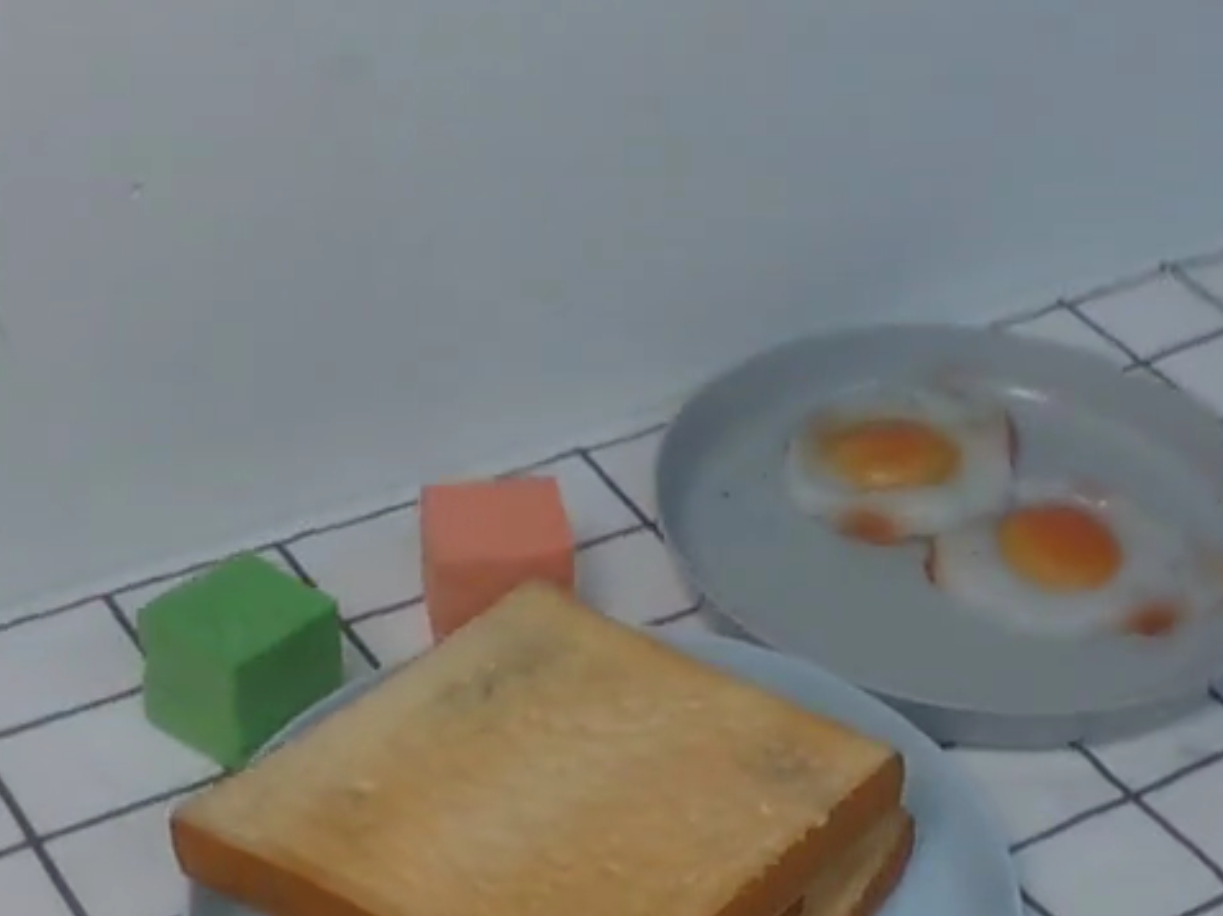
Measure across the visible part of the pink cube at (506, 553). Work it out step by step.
Real size ≈ 3.8 cm
Opposite edges: (424, 561), (572, 548)
Apparent size = sqrt((572 - 424)^2 + (561 - 548)^2) = 149 px
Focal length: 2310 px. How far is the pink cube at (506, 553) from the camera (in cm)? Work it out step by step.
Distance = focal length * real size / apparent size = 2310 * 3.8 / 149 = 58.9 cm
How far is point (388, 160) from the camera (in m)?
0.615
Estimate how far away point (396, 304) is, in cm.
64.4
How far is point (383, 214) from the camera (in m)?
0.624
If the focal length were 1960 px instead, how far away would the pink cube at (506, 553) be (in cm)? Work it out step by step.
Distance = focal length * real size / apparent size = 1960 * 3.8 / 149 = 50.0 cm
